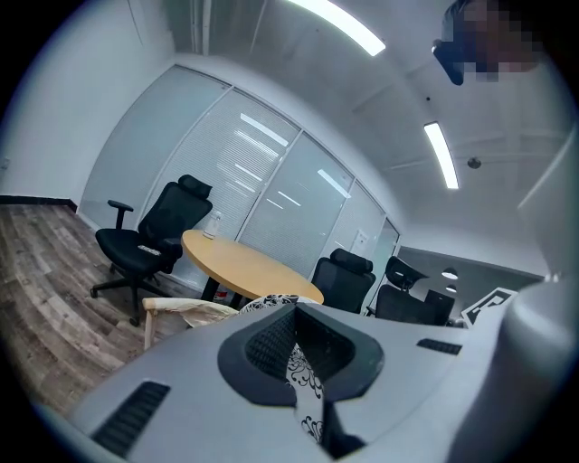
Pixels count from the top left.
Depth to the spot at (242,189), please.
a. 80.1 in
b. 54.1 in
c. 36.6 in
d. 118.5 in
b. 54.1 in
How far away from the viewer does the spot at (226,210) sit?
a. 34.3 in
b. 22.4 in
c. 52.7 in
c. 52.7 in
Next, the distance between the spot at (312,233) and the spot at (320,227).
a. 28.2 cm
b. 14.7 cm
b. 14.7 cm
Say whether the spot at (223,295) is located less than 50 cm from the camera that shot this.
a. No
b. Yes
a. No
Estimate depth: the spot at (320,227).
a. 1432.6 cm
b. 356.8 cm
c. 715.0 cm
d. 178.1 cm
d. 178.1 cm
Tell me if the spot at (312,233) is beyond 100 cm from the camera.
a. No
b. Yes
b. Yes
